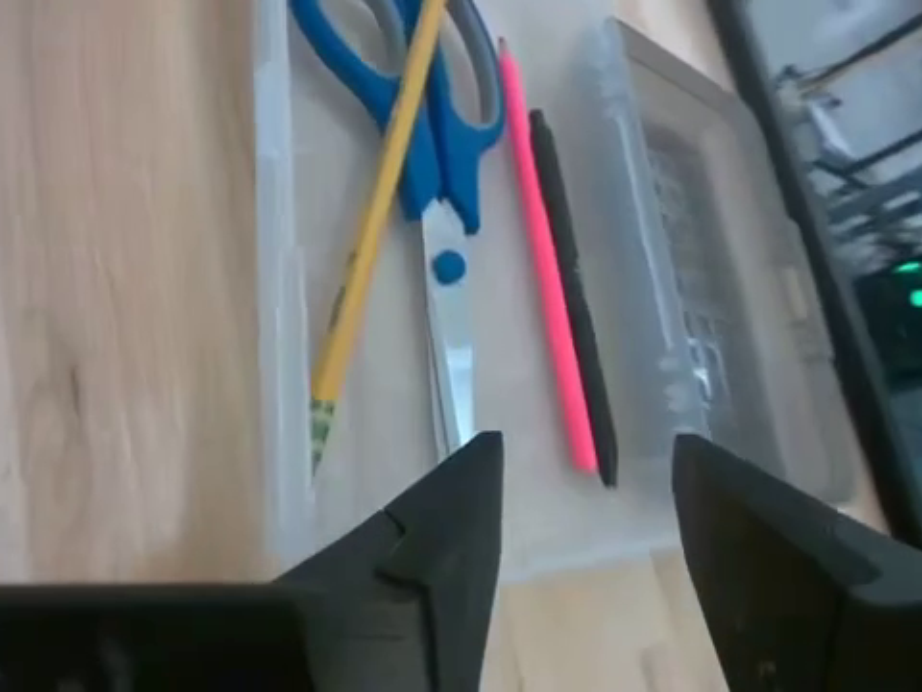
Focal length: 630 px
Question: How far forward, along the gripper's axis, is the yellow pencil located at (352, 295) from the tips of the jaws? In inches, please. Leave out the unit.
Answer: 2.4

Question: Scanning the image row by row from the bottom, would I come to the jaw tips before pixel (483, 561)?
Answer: no

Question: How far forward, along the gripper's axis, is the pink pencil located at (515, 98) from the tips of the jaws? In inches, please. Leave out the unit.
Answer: 6.1

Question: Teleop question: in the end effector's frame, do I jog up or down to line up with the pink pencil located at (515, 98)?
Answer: up

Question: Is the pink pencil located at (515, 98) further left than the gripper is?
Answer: yes

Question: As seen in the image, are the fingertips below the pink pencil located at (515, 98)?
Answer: yes

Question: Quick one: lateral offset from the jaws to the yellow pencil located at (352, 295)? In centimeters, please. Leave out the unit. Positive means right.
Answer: -5.8

